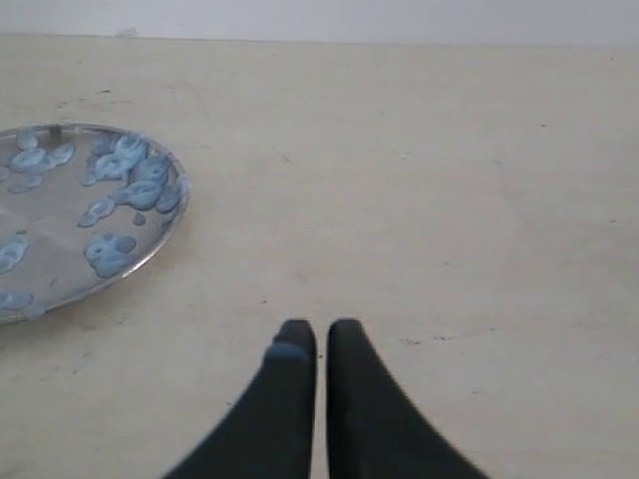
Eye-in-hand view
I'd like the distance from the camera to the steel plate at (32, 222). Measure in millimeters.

Close to 441 mm.

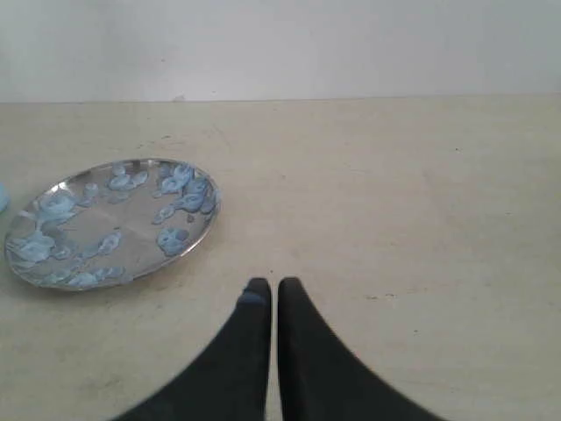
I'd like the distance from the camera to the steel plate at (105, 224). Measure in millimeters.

Close to 448 mm.

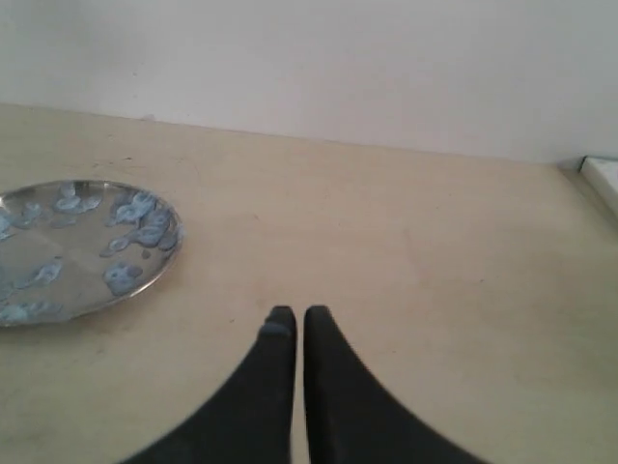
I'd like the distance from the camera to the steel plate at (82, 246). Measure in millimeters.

Close to 438 mm.

